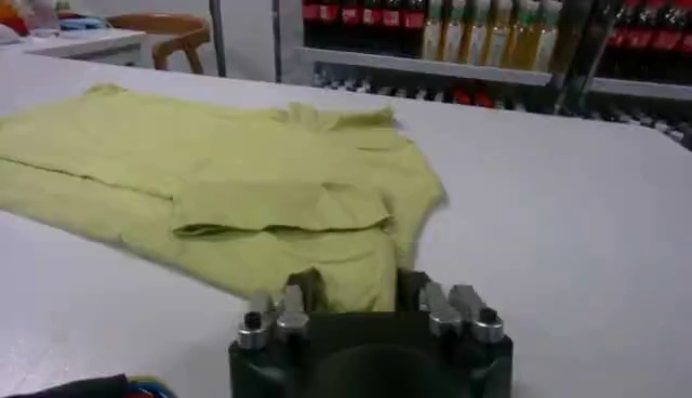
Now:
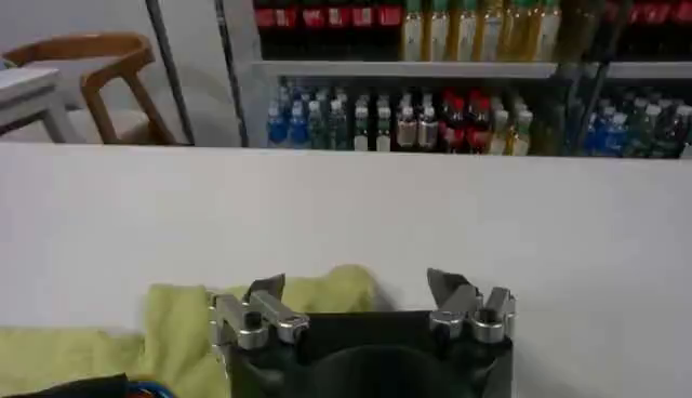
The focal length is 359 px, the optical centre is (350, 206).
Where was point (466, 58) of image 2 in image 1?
[475, 63]
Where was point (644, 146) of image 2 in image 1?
hidden
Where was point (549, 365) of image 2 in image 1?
[451, 176]
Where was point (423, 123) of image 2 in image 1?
hidden
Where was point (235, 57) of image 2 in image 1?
[282, 42]
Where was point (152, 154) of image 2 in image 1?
[230, 82]
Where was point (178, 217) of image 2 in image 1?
[251, 111]
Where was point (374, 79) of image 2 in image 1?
[395, 74]
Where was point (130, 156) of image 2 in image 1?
[214, 82]
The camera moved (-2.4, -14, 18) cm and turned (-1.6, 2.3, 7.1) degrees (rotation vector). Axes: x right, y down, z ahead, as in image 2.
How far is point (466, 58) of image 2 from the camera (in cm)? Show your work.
Match in image 1: (475, 63)
Lens distortion: small
Without the rotation = (475, 63) rotated by (1.6, -2.3, -7.1) degrees = (441, 40)
Disparity in x = 441 - 466 = -25 px
Pixels from centre = 441 - 350 = 91 px
Depth = (focal length * move right - pixels from centre * move ahead) / disparity = (359 * (-2.4) - 91 * 18) / (-25) = (-861.6 - 1638) / (-25) = -2499.6 / (-25) = 100.0 cm
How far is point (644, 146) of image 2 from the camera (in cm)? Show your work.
Match in image 1: hidden, so can't triangulate
Estimated depth ≈ 108.5 cm
